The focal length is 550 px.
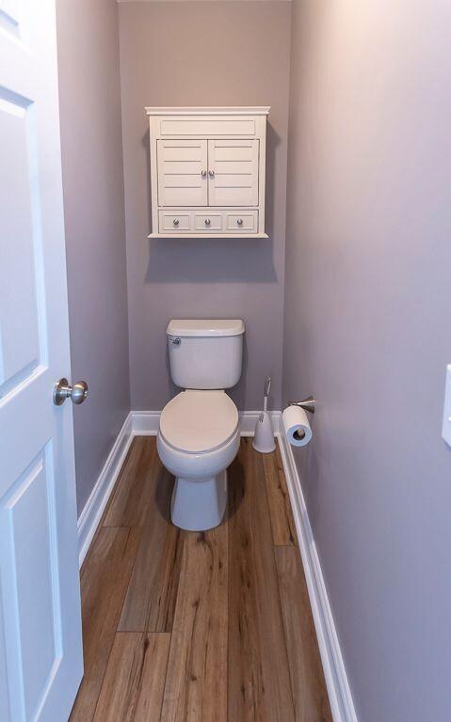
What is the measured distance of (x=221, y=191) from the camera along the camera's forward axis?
260cm

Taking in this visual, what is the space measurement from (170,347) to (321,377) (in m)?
1.17

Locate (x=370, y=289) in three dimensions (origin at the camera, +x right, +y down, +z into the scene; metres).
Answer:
(0.31, -0.15, 1.17)

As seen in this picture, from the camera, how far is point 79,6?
1.97 meters

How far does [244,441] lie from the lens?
3.08m

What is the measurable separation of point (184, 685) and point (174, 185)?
204 cm

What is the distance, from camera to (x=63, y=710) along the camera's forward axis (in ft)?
4.40

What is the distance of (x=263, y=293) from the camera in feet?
9.59

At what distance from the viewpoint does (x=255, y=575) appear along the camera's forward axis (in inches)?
77.2

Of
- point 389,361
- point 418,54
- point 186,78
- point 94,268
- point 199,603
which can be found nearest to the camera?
point 418,54

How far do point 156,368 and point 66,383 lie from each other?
5.88 feet

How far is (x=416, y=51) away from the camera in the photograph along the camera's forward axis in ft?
2.91

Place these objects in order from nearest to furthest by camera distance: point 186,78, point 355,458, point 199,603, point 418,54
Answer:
1. point 418,54
2. point 355,458
3. point 199,603
4. point 186,78

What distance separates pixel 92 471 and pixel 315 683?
1.17 metres

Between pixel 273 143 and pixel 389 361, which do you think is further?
pixel 273 143

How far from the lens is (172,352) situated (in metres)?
2.77

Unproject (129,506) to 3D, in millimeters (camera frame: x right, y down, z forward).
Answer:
(-423, 640, 2412)

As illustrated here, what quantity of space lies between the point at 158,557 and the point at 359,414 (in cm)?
115

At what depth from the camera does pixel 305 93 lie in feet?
7.07

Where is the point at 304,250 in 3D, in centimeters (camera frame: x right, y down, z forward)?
(31, -44, 218)

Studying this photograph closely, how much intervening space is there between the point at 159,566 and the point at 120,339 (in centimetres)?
121

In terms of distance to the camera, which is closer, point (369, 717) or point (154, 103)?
point (369, 717)

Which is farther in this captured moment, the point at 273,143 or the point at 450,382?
the point at 273,143
